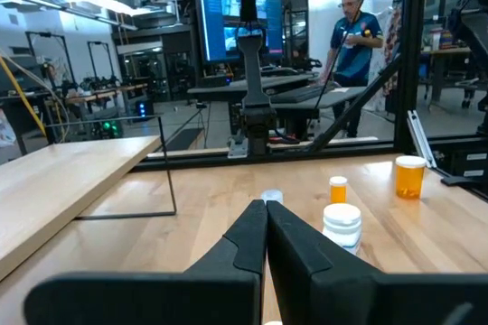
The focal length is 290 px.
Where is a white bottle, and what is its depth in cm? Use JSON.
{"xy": [342, 215], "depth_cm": 31.2}
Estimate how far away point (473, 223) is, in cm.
41.0
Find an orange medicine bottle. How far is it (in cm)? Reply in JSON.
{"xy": [338, 181], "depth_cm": 44.9}
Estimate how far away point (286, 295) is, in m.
0.076
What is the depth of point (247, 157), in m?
0.747
